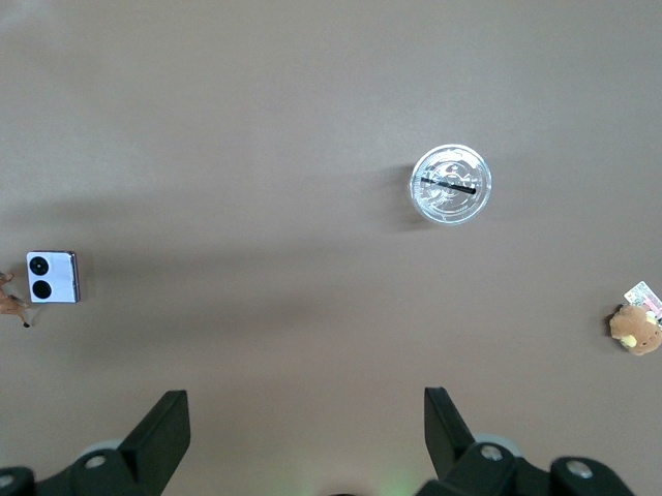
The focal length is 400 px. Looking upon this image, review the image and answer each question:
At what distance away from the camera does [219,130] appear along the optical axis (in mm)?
624

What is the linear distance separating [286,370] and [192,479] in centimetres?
28.3

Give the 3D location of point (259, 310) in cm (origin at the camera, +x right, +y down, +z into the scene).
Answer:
(-12.4, 10.2, 67.0)

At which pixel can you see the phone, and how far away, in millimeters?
(53, 277), 658 millimeters

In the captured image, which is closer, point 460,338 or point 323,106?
point 323,106

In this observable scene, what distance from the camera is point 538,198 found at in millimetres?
620

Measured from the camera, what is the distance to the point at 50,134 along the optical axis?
63.7 cm

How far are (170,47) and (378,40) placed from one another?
1.038 ft

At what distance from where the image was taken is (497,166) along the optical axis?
24.21 inches

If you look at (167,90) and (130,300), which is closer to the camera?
(167,90)

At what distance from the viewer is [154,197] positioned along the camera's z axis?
0.65 meters

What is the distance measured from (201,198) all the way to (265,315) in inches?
8.59

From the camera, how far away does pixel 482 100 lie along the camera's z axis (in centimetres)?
60.0

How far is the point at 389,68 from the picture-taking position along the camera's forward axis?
59.8 centimetres

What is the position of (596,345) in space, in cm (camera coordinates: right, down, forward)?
(43.4, 15.9, 65.4)

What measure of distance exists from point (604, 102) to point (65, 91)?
0.83m

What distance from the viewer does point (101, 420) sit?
71.7 cm

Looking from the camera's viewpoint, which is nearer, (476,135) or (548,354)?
(476,135)
